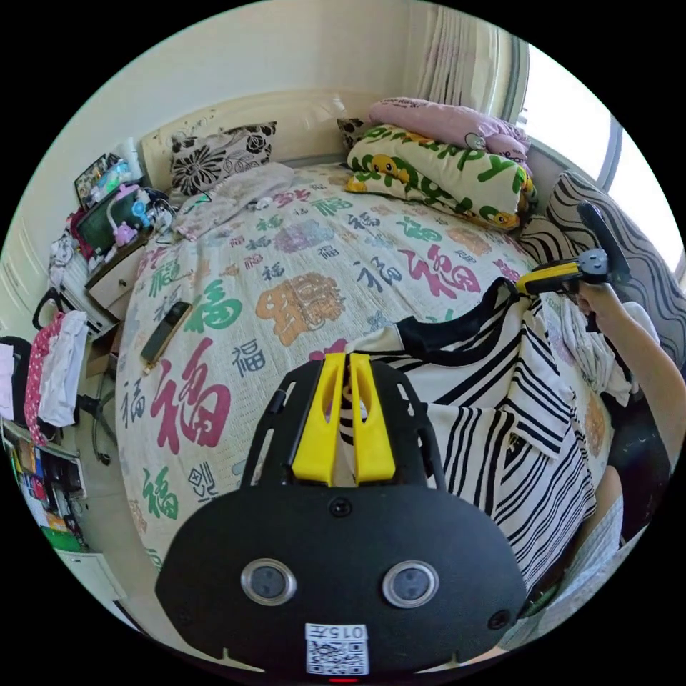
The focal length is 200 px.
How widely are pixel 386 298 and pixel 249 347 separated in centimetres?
35.9

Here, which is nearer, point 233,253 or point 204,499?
point 204,499

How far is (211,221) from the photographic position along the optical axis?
0.722 metres

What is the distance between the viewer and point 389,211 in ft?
2.482

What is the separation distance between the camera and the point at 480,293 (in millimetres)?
532

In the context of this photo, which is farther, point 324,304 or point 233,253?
point 233,253

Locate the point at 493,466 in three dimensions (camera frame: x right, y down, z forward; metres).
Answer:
(0.303, 0.242, 0.302)

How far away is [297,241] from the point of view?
2.065 feet

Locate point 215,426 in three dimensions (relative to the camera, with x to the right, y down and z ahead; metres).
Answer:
(-0.271, 0.158, 0.343)

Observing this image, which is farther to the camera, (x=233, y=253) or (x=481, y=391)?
(x=233, y=253)

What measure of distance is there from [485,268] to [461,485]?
71.8cm

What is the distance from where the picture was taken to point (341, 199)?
0.806 m

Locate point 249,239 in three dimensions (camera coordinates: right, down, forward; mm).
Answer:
(-377, -427, 657)

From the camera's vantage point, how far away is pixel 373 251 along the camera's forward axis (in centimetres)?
59.5

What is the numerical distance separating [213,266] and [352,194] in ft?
2.458

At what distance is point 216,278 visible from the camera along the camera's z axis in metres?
0.547

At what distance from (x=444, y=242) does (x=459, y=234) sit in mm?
172

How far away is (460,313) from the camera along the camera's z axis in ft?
1.591

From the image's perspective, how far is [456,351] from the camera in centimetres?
41.2

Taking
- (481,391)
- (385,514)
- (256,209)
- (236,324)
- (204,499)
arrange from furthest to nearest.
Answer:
(256,209), (236,324), (481,391), (204,499), (385,514)

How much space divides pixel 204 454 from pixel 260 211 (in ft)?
3.262

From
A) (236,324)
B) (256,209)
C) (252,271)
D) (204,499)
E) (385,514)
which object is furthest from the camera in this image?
(256,209)

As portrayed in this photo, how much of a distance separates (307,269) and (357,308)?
20.7 centimetres
